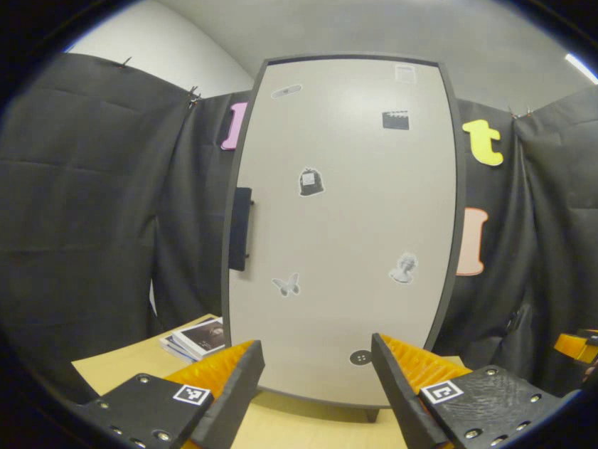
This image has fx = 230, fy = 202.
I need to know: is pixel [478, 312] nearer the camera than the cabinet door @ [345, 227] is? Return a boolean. False
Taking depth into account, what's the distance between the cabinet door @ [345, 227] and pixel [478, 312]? About 77.8 centimeters
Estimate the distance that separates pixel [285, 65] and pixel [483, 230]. About 88.5 centimeters
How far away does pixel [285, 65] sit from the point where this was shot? About 37.9 centimeters
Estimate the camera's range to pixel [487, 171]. About 65.9 centimeters
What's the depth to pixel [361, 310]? About 32.9 centimeters
